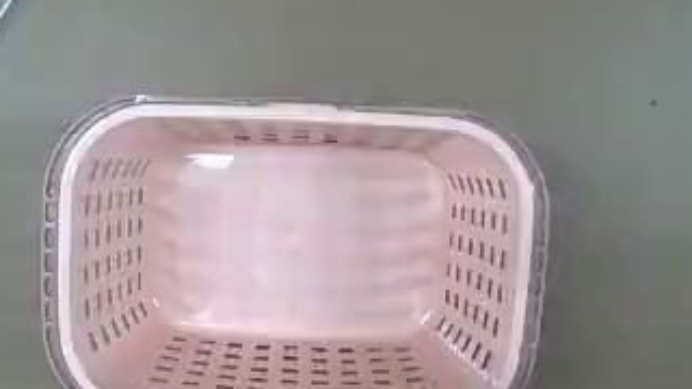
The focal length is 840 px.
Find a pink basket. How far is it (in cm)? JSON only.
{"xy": [275, 266], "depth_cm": 67.4}
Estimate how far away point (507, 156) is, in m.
0.49
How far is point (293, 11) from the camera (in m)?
0.64
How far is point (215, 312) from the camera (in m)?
0.68
